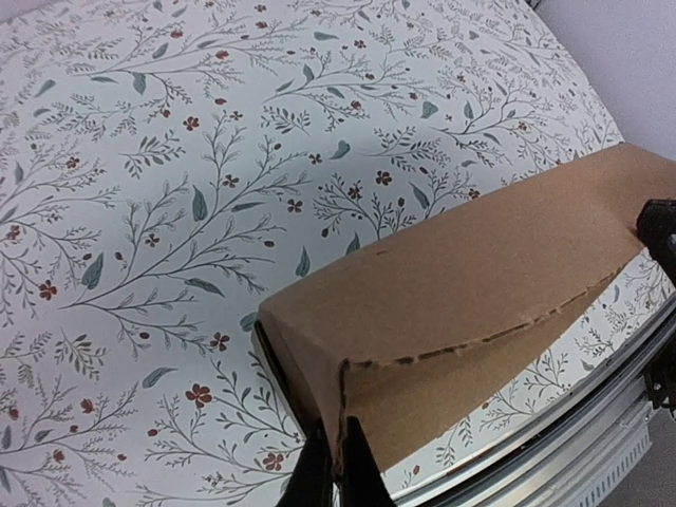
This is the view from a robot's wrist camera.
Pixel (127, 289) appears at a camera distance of 261 millimetres.
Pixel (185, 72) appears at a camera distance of 341 millimetres.
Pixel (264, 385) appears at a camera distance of 263 millimetres.
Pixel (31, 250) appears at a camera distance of 249 millimetres.
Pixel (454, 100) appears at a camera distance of 409 millimetres.
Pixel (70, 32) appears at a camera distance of 331 millimetres.
